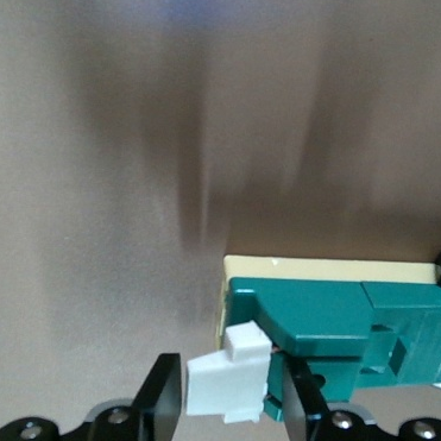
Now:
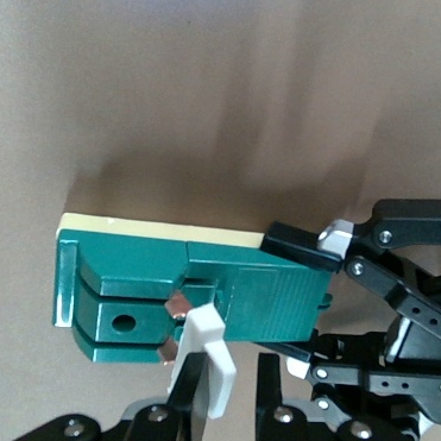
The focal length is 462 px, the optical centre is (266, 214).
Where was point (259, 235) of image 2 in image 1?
[428, 267]
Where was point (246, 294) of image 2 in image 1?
[428, 337]
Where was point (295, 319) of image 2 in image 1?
out of view
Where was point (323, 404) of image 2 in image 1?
out of view
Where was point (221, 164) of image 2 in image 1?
[392, 193]
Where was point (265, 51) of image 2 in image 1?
out of view
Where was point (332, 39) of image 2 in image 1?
out of view
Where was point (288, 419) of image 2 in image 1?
on the gripper
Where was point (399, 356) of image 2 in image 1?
out of view
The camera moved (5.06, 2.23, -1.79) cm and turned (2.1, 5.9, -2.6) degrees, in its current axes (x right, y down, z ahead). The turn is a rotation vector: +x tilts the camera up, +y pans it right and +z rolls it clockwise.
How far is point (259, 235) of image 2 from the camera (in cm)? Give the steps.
In image 1: (428, 267)
Lens distortion: small
Corrected for the turn = (428, 267) rotated by (-2.1, -5.9, 2.6) degrees = (374, 288)
Disparity in x = 374 - 259 = 115 px
Pixels from centre = 374 - 266 = 108 px
Depth = (focal length * move right - pixels from centre * move ahead) / disparity = (462 * 5.06 - 108 * (-1.79)) / 115 = (2337.72 - (-193.32)) / 115 = 2531.04 / 115 = 22.0 cm
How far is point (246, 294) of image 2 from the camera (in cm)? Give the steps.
In image 1: (428, 337)
Lens distortion: small
Corrected for the turn = (428, 337) rotated by (-2.1, -5.9, 2.6) degrees = (372, 357)
Disparity in x = 372 - 246 = 126 px
Pixels from centre = 372 - 266 = 106 px
Depth = (focal length * move right - pixels from centre * move ahead) / disparity = (462 * 5.06 - 106 * (-1.79)) / 126 = (2337.72 - (-189.74)) / 126 = 2527.46 / 126 = 20.1 cm
